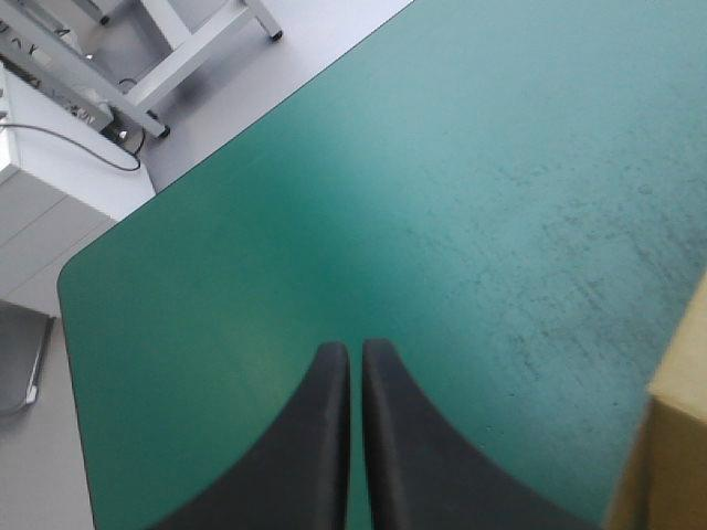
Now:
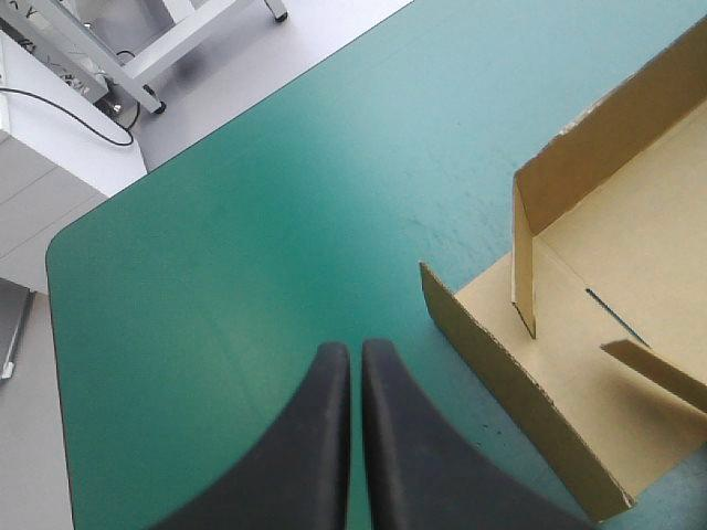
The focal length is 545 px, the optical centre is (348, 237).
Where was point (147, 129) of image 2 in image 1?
[153, 153]
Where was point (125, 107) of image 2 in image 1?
[130, 133]
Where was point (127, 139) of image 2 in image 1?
[134, 164]
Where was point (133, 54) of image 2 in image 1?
[134, 82]
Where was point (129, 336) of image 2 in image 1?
[141, 355]
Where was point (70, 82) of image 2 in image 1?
[75, 113]
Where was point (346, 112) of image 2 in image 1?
[338, 127]
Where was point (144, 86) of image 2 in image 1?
[147, 112]
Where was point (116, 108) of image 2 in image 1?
[122, 135]
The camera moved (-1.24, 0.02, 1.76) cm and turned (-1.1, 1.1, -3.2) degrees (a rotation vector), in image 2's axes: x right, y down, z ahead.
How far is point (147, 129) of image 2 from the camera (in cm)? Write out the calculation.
Match in image 1: (153, 153)
Lens distortion: small
Without the rotation = (153, 153) rotated by (1.1, -1.1, 3.2) degrees = (146, 130)
Shift in x = 146 − 147 = -1 px, too small to triangulate
Depth ≈ 193.3 cm
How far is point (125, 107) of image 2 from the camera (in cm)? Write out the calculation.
Match in image 1: (130, 133)
Lens distortion: small
Without the rotation = (130, 133) rotated by (1.1, -1.1, 3.2) degrees = (123, 109)
Shift in x = 123 − 125 = -2 px, too small to triangulate
Depth ≈ 202.9 cm
